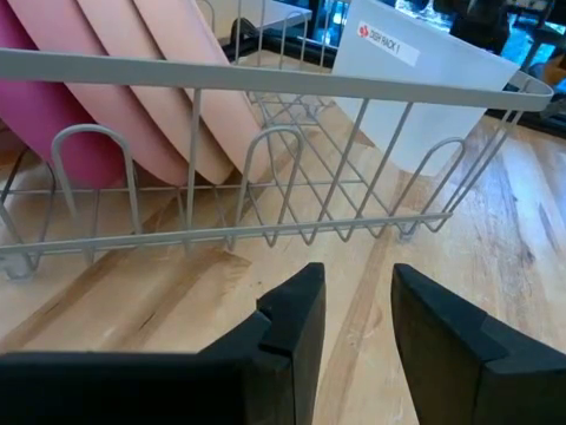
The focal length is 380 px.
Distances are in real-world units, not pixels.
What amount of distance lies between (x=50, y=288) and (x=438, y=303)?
0.229 meters

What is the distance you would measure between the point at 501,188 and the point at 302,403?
1.410 ft

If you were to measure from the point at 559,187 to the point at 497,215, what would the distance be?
0.498 feet

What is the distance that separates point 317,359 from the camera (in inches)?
3.47

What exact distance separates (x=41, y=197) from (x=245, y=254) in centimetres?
16.1

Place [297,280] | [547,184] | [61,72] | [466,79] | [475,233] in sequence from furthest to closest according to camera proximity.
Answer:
[547,184], [475,233], [466,79], [61,72], [297,280]

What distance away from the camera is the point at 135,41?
19.6 cm

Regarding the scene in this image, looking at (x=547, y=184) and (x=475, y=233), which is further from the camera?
(x=547, y=184)

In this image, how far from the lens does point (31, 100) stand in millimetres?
187

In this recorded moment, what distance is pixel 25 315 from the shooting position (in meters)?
0.215

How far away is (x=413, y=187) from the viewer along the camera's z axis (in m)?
0.391

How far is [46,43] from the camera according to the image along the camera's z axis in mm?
186

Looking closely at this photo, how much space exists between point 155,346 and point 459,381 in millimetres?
183

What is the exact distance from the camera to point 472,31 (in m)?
0.576

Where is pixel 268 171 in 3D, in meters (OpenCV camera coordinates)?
(-0.013, -0.039, 0.368)

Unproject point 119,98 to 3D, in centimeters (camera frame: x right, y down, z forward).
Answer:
(-8.0, -5.6, 19.5)

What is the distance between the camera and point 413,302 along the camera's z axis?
0.266ft

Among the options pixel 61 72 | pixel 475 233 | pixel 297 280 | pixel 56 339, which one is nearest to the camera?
pixel 297 280

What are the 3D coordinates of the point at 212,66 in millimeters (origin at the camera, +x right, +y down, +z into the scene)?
(-27, -56, 150)

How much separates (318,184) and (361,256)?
9.6 centimetres

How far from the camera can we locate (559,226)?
0.366 metres

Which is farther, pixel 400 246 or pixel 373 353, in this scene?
pixel 400 246

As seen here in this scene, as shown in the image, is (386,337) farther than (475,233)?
No
